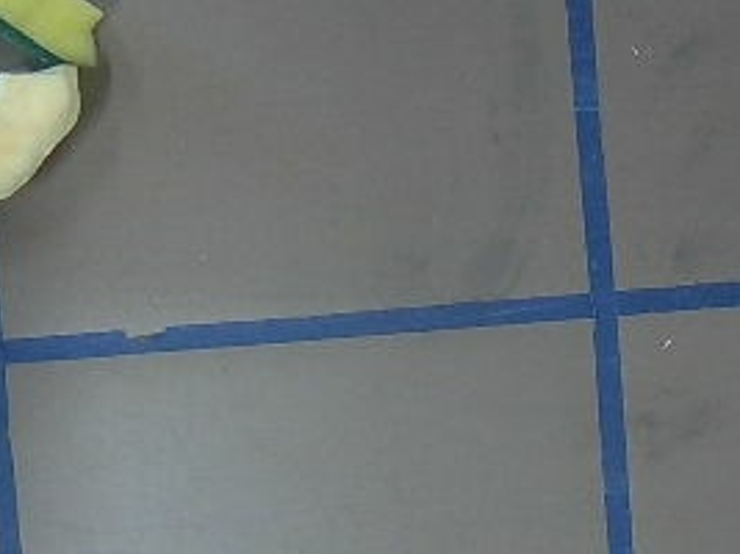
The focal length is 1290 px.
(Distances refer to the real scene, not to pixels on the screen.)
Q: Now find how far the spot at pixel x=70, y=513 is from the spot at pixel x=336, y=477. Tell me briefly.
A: ~0.11 metres
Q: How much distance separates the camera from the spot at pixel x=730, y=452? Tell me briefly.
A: I'd say 0.49 metres.
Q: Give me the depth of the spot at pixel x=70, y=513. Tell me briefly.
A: It's 0.52 metres away.
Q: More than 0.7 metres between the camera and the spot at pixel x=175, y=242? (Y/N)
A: N
